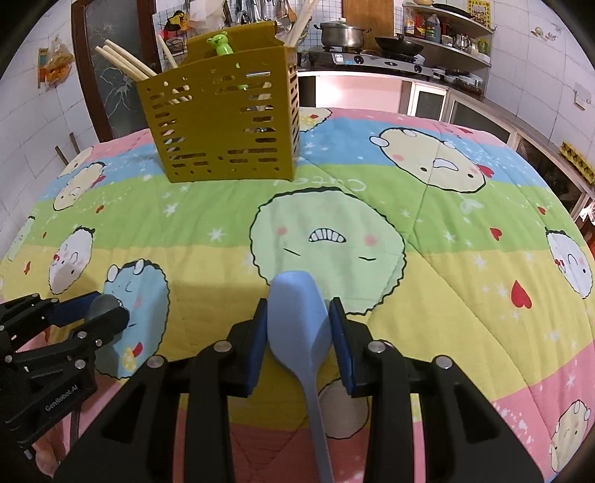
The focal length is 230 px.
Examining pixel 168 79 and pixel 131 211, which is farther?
pixel 131 211

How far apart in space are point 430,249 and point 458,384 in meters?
0.118

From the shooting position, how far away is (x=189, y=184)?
22.4 cm

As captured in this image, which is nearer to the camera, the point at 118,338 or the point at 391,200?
the point at 118,338

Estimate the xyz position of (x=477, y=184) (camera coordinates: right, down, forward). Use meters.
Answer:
(0.206, -0.069, 0.198)

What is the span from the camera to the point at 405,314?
12.3 centimetres

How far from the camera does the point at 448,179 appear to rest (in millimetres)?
205

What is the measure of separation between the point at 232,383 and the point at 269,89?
195 millimetres

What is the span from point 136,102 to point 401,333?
1.804 m

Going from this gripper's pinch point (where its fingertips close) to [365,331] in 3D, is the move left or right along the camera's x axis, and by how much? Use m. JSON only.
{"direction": "right", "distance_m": 0.027}

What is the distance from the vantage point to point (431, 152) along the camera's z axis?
241 mm

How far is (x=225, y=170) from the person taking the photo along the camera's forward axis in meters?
0.220

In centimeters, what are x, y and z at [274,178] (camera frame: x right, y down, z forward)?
(-2.4, -6.5, 22.2)

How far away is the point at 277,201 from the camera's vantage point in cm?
19.0

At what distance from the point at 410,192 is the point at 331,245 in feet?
0.336

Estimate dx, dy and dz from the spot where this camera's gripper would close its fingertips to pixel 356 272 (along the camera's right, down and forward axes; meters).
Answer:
(0.037, -0.018, 0.015)

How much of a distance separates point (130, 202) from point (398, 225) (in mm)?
280

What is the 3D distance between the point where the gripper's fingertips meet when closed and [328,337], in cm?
3.1

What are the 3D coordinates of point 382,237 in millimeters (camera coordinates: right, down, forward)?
(62, -4, 162)

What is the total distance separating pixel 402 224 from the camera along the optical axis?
16.9 centimetres

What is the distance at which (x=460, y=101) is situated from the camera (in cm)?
93.3

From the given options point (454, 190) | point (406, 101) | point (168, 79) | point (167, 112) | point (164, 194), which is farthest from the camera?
point (406, 101)

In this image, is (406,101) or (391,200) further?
(406,101)

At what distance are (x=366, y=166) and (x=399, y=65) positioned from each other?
123.7 cm

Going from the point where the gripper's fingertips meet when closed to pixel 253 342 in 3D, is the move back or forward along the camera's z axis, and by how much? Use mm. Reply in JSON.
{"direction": "back", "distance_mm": 46}

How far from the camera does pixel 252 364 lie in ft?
0.241

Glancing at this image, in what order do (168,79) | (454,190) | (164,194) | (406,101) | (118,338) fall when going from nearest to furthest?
(118,338)
(168,79)
(454,190)
(164,194)
(406,101)
